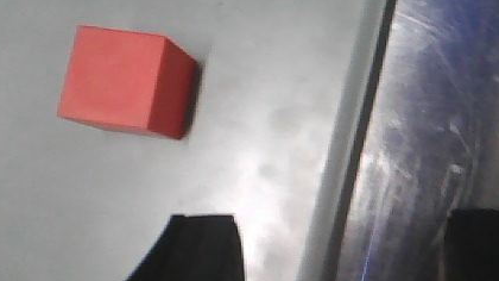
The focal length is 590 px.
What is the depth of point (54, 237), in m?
0.253
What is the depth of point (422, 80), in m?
0.244
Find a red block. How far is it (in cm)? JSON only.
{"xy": [130, 79], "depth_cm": 21.8}
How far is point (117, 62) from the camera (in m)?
0.220
